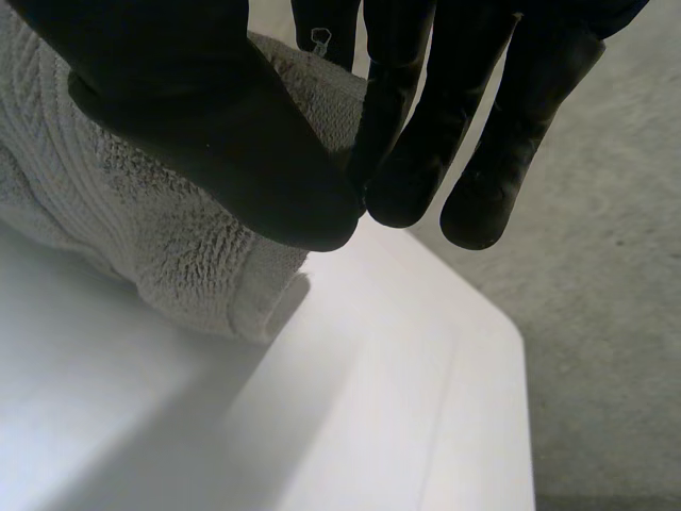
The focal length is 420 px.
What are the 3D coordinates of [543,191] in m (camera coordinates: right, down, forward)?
(0.323, -0.095, 0.654)

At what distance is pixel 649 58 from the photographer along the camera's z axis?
55.3 cm

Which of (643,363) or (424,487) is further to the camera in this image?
(643,363)

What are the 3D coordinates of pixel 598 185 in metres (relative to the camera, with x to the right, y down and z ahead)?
(0.393, -0.100, 0.625)

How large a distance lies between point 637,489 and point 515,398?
1.516ft

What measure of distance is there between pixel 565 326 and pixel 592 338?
4.5cm

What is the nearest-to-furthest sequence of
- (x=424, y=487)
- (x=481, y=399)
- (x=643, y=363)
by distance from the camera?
1. (x=424, y=487)
2. (x=481, y=399)
3. (x=643, y=363)

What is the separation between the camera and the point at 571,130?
2.009 ft

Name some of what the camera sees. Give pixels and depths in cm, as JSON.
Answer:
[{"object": "grey floor", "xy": [607, 319], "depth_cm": 68.6}]

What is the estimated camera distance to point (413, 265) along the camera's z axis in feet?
2.19

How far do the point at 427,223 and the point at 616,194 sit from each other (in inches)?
11.28

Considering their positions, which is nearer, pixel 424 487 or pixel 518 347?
pixel 424 487

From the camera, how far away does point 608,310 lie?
0.68 m

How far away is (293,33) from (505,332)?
0.61 m

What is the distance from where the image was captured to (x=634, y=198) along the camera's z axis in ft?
2.01

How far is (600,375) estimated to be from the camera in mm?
720

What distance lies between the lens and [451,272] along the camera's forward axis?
73.7 centimetres

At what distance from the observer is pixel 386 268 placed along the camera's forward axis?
599 millimetres
